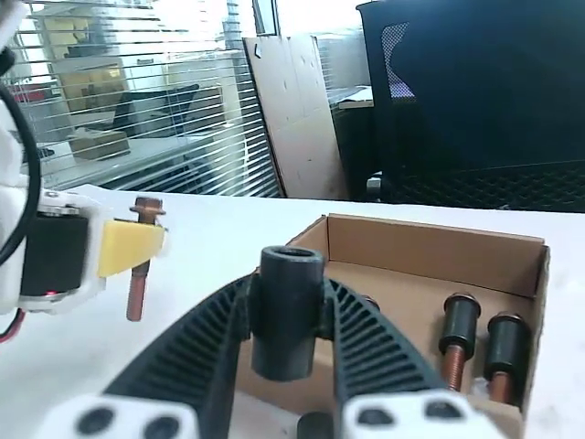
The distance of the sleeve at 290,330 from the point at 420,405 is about 5.1 centimetres.
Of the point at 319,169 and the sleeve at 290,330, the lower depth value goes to the sleeve at 290,330.
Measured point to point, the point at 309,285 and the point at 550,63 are 62.8 centimetres apart.
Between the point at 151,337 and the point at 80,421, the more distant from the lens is the point at 151,337.
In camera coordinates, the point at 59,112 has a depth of 85.1 centimetres.
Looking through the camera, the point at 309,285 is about 11.9 centimetres away.
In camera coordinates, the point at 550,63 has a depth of 58.3 centimetres.
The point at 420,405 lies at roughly 7.6 centimetres from the camera.
